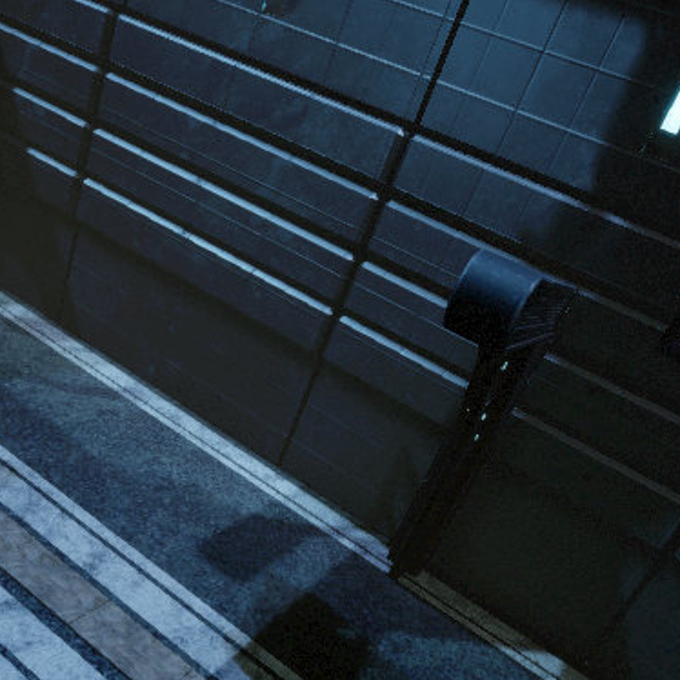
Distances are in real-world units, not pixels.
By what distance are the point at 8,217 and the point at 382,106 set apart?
8.69m

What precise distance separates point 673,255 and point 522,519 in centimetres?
415

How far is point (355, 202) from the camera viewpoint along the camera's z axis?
933 centimetres

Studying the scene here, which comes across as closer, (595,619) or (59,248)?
(595,619)

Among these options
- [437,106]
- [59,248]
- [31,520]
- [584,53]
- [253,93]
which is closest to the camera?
[31,520]

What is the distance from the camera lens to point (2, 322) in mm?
11867

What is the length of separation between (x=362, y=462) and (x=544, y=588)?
3503 mm

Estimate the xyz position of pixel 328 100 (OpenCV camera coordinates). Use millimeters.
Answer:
(-160, -3503, 9514)

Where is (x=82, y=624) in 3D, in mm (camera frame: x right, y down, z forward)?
(-2683, 2973, 5726)

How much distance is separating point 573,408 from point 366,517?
392 centimetres

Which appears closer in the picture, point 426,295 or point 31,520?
point 31,520

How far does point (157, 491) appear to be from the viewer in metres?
8.44

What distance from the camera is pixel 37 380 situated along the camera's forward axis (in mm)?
10207

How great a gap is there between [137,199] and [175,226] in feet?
3.25

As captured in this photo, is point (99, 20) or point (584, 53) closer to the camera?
point (584, 53)

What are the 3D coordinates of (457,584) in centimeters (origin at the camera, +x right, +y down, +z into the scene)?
(195, 406, 907)

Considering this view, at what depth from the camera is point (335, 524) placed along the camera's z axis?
9.42 metres

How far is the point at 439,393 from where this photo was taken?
8.83 m

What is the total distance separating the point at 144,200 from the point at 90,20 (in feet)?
10.5

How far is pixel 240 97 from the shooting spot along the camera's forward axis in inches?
400

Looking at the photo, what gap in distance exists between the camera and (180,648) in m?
5.94

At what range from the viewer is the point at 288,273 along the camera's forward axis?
9.93 m

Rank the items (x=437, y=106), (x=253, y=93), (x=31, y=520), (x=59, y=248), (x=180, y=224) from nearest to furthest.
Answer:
(x=31, y=520) < (x=437, y=106) < (x=253, y=93) < (x=180, y=224) < (x=59, y=248)
